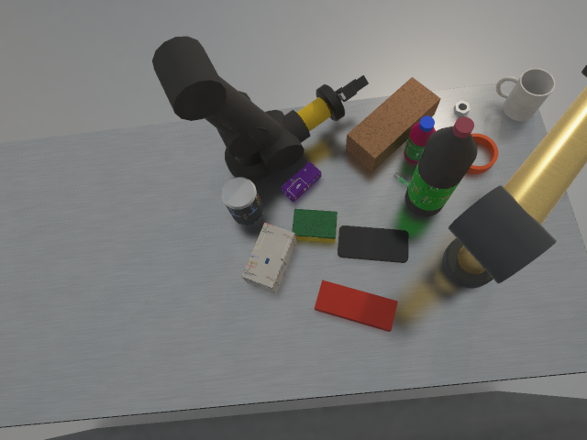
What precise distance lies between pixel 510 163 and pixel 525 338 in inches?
15.44

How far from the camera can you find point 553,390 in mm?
1523

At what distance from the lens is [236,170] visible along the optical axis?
101.3 cm

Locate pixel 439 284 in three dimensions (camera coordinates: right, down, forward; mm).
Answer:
(310, 137, 925)

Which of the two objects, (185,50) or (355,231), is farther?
(355,231)

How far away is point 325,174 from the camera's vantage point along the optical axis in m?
1.031

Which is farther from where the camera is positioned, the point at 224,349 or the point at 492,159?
the point at 492,159

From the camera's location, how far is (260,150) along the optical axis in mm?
960

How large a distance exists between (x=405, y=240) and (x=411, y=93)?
1.123 feet

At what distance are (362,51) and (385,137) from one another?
1257 mm

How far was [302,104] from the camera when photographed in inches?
78.54

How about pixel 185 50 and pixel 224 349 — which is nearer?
pixel 185 50

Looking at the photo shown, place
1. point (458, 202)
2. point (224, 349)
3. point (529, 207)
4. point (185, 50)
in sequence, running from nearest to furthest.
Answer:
point (529, 207) → point (185, 50) → point (224, 349) → point (458, 202)

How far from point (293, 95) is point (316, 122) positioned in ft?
3.633

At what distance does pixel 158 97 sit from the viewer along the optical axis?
81.37 inches

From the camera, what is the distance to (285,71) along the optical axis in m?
2.062

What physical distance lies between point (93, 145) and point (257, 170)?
17.40 inches

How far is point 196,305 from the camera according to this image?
949mm

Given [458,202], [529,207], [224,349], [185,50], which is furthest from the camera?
[458,202]

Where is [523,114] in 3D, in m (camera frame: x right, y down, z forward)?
(0.534, -0.246, 1.013)

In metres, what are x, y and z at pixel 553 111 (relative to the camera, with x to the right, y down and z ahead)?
(1.124, -0.470, 1.887)

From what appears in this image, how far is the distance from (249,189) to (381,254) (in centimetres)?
31.6

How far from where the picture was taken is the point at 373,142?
0.974 meters
